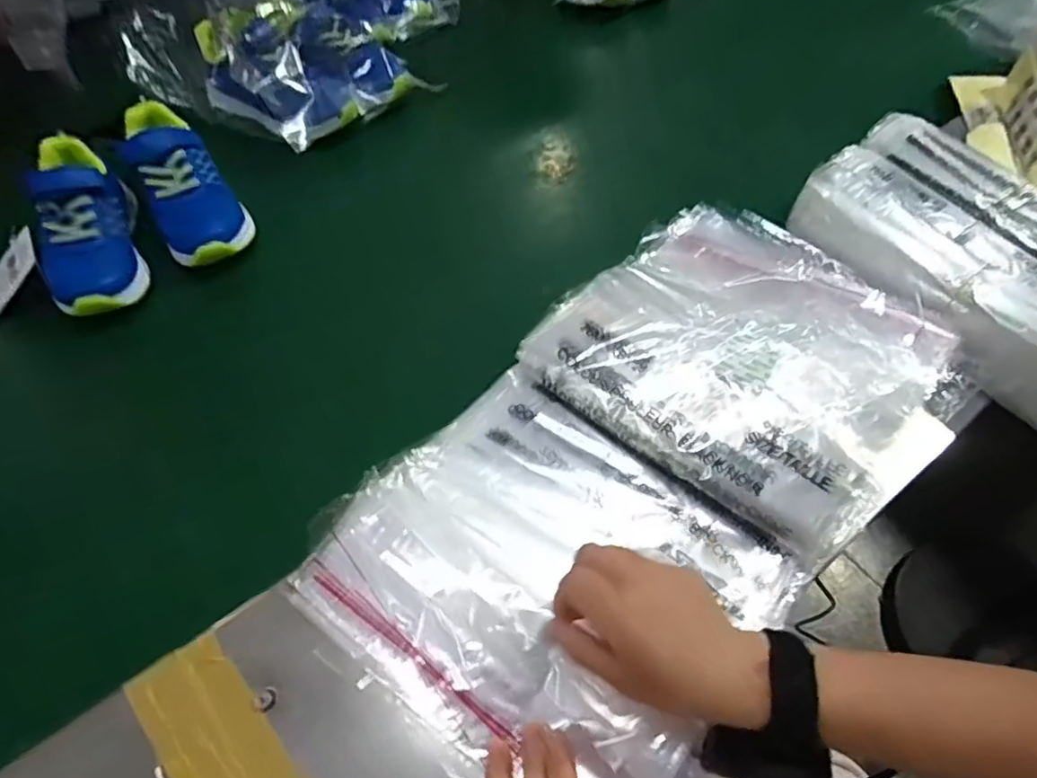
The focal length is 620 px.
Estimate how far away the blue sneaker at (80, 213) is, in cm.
55.1
